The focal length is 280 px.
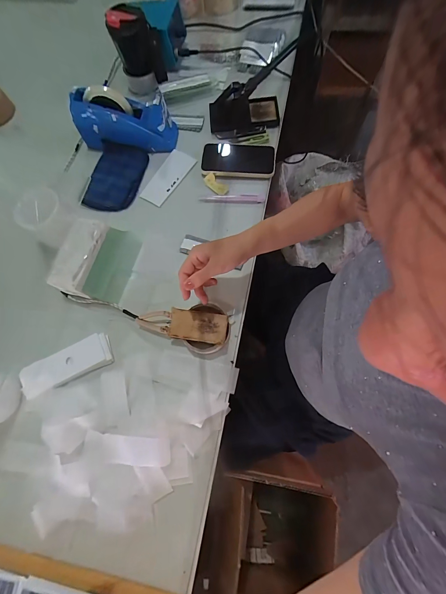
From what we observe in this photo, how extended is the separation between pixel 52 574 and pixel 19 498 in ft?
0.40

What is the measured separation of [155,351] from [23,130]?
0.63 meters

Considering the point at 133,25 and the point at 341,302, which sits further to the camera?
the point at 133,25

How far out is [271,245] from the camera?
0.46 metres

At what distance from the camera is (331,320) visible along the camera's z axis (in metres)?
0.36

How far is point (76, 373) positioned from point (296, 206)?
48.4cm

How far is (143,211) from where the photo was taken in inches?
23.51

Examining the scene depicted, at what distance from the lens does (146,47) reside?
63.1cm

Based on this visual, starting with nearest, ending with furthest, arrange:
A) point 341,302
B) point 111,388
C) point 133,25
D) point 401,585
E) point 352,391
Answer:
point 401,585 → point 352,391 → point 341,302 → point 111,388 → point 133,25

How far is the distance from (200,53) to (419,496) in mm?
981

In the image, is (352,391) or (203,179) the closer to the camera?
(352,391)

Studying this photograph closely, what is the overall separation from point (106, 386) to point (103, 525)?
20.2cm

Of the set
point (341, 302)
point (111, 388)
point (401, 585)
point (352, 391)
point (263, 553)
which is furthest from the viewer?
point (263, 553)

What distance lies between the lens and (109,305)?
1.773 ft

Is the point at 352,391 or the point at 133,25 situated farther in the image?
the point at 133,25

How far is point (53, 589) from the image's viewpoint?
1.263ft

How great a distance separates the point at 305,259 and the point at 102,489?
89.3cm

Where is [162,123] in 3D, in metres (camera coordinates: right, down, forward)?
(-0.131, -0.374, 0.595)

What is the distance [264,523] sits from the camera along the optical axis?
83.1 centimetres

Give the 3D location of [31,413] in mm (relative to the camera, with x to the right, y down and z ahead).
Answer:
(-337, 205, 488)

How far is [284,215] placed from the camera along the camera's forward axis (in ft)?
1.50

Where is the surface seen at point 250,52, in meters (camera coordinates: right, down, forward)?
(0.076, -0.664, 0.752)

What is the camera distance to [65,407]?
0.49 metres
